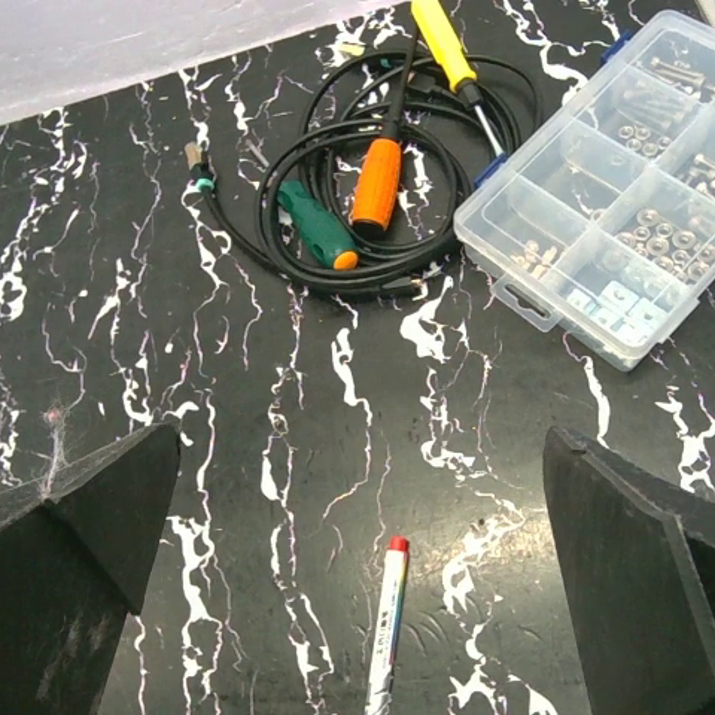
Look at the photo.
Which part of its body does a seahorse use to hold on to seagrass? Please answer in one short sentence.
A seahorse holds on to seagrass with its tail.

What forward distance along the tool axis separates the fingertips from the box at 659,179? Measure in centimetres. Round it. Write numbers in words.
Twenty-three centimetres.

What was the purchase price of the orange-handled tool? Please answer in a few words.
The photo cannot tell.

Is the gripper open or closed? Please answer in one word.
Open

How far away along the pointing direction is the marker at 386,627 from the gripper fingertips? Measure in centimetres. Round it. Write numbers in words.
Three centimetres.

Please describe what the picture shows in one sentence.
The picture shows two dark gripper jaws over a black surface with white marble-like veins, on which lie a red-capped marker, a coiled black cable, tools with green, orange and yellow handles, and a clear compartment box of small hardware.

